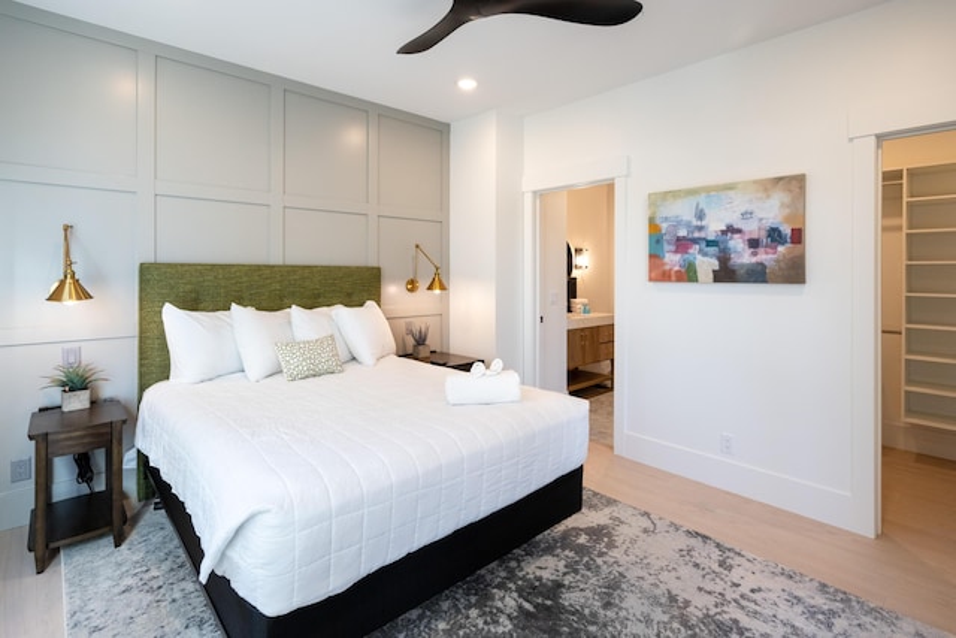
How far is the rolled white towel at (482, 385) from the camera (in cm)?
235.7
